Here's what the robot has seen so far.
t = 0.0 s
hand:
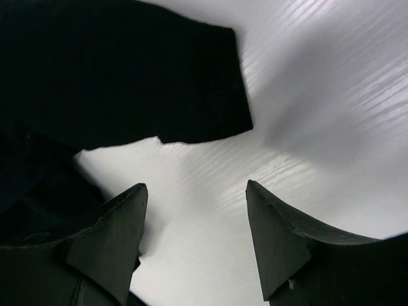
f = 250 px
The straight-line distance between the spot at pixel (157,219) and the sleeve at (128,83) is 13.2 centimetres.
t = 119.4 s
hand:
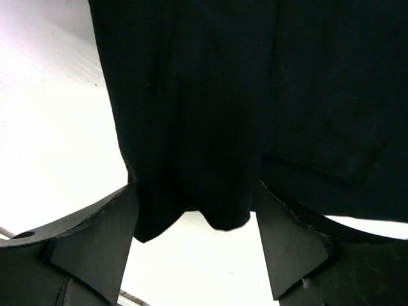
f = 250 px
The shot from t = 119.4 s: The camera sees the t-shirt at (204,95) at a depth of 18.0 centimetres.
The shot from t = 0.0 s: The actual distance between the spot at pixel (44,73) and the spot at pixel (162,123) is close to 10.3 centimetres.
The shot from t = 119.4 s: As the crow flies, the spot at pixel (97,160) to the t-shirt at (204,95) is 9.9 centimetres.
